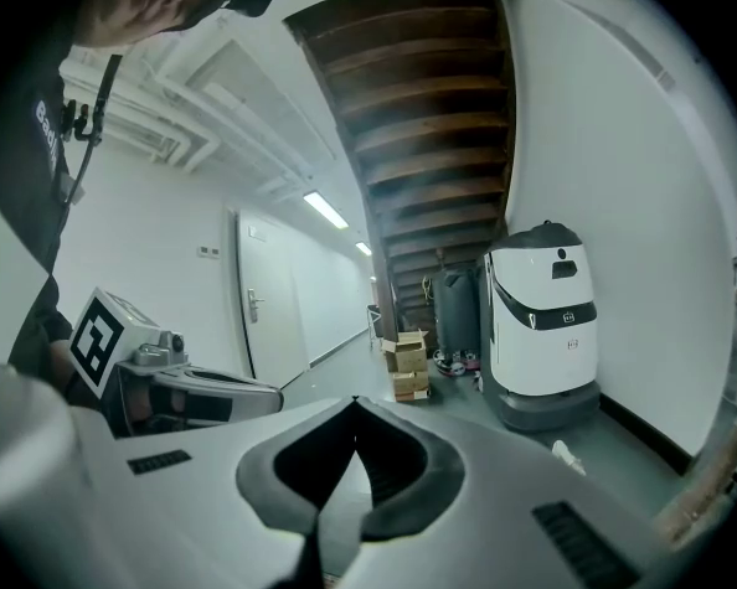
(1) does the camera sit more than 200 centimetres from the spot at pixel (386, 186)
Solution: no
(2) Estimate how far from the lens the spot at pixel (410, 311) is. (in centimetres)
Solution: 306.6 centimetres
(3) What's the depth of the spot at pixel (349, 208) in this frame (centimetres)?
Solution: 305.3 centimetres
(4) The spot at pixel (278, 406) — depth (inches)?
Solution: 5.4 inches
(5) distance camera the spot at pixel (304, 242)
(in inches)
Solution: 113.0 inches
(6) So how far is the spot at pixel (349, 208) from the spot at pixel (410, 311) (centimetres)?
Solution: 203.6 centimetres
